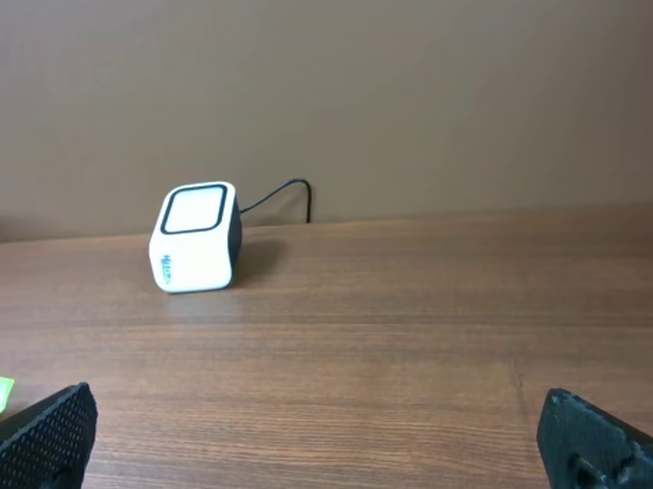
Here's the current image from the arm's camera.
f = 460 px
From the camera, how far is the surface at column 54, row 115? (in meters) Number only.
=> 0.619
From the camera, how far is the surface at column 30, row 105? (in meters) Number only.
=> 0.617
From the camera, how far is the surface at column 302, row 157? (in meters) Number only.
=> 0.602
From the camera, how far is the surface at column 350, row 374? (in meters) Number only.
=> 0.366
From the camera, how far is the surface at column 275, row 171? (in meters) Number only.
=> 0.617
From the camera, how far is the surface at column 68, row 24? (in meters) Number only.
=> 0.557
